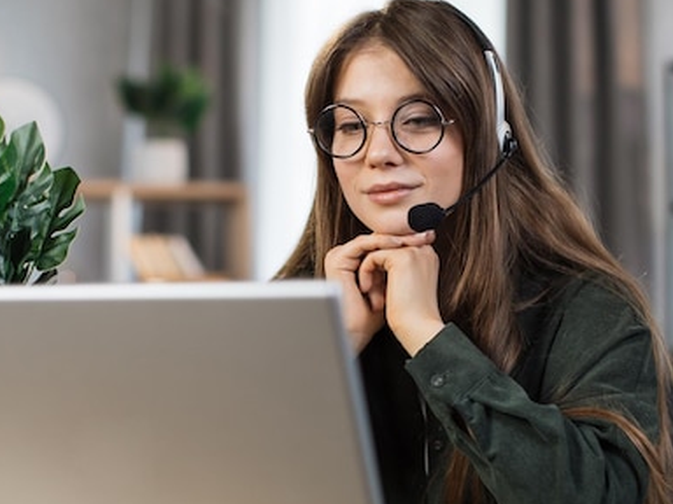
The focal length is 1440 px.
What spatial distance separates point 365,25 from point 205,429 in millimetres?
971

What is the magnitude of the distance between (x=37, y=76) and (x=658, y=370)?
4.01 metres

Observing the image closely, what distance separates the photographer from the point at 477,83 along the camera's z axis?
1.77 meters

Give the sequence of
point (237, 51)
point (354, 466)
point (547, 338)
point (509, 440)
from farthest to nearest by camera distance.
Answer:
point (237, 51), point (547, 338), point (509, 440), point (354, 466)

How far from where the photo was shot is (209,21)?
523 centimetres

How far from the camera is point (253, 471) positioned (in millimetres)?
941

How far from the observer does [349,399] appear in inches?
34.9

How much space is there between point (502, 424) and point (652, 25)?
369 centimetres

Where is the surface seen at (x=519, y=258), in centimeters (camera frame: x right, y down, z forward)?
(23, 1, 183)

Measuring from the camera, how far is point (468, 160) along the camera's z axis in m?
1.78

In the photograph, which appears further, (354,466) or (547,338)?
(547,338)

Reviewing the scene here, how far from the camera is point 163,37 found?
5.28 m

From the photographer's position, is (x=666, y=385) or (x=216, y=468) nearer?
(x=216, y=468)

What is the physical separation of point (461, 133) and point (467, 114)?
0.02 metres

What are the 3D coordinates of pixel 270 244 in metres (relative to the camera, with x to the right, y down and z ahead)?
(-0.23, -0.03, 5.15)

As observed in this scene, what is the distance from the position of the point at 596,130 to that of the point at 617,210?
0.29m

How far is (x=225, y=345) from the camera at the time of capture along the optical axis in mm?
919

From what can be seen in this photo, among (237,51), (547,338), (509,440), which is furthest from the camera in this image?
(237,51)

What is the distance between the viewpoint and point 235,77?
17.1 ft

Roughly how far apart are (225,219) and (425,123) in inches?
136

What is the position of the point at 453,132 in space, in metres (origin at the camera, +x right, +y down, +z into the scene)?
(0.14, -0.15, 1.76)

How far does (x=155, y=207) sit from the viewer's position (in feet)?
17.0

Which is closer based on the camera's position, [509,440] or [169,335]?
[169,335]
